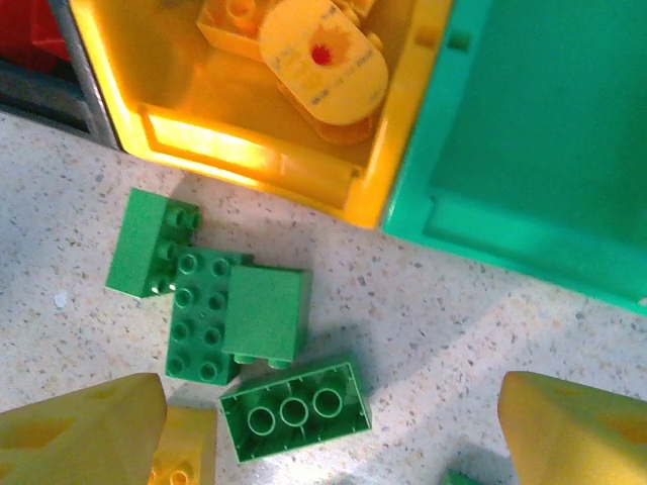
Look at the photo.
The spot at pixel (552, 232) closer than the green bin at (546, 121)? yes
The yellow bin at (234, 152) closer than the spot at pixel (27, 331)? yes
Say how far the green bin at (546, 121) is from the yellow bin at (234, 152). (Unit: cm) It comes to 14.4 cm.
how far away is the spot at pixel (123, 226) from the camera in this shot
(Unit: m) Roughly 0.180 m.
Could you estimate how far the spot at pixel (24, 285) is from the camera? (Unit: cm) 22.1 cm from the camera.
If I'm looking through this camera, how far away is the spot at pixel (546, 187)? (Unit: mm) Approximately 183 mm.
